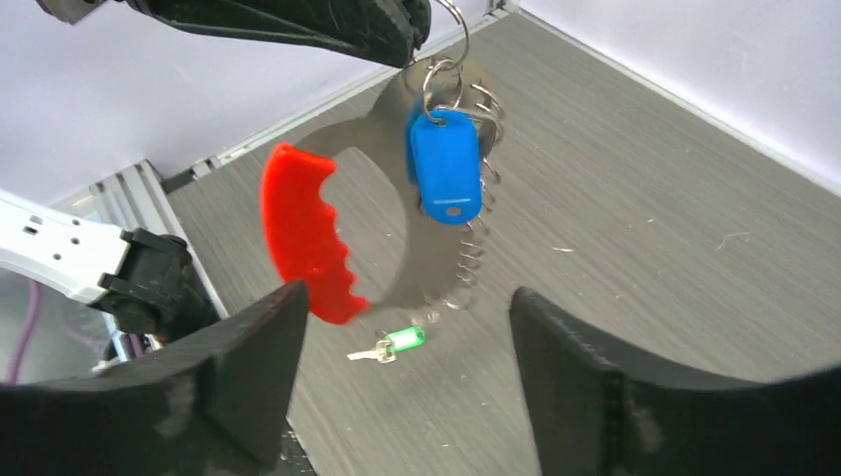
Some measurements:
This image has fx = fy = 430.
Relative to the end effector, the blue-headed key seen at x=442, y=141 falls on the right.
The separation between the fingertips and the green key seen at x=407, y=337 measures 34.2 centimetres.
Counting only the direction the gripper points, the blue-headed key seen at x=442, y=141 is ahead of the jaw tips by 3.0 centimetres.
